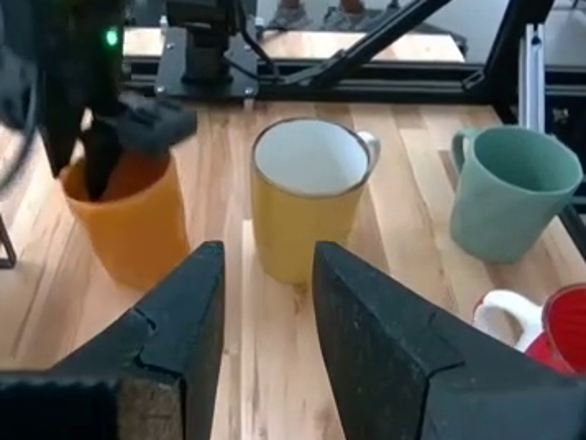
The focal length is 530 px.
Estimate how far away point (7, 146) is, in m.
0.605
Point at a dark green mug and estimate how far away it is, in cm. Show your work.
Position in the image: (516, 166)
Opposite edges: (514, 260), (517, 127)
Size in the image = sqrt((517 - 514)^2 + (260 - 127)^2) = 133 px
True size ≈ 12.0 cm
Distance = focal length * true size / size in the image = 530 * 12.0 / 133 = 47.8 cm
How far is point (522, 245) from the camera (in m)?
0.467
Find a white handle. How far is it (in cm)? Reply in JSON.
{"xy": [503, 301], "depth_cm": 35.3}
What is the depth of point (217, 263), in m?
0.094
